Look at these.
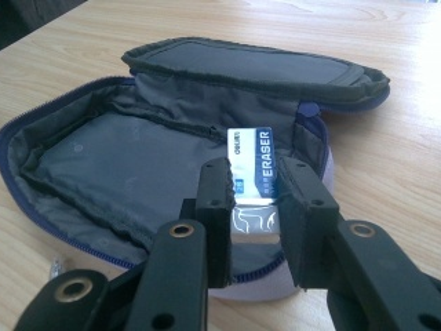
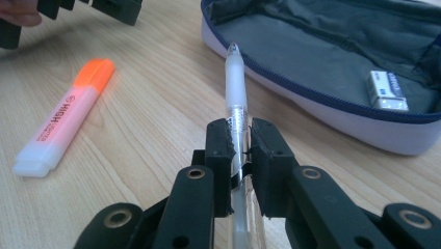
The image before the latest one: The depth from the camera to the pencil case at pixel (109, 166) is 0.223 m.
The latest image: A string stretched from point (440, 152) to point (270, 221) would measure 0.130 m.
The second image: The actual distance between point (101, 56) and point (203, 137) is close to 0.161 m.
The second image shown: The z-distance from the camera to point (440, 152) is 0.153 m.
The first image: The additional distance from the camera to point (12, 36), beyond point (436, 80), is 0.792 m.
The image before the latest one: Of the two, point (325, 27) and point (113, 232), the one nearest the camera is point (113, 232).
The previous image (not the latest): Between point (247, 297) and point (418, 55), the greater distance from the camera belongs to point (418, 55).
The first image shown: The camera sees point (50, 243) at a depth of 0.198 m.
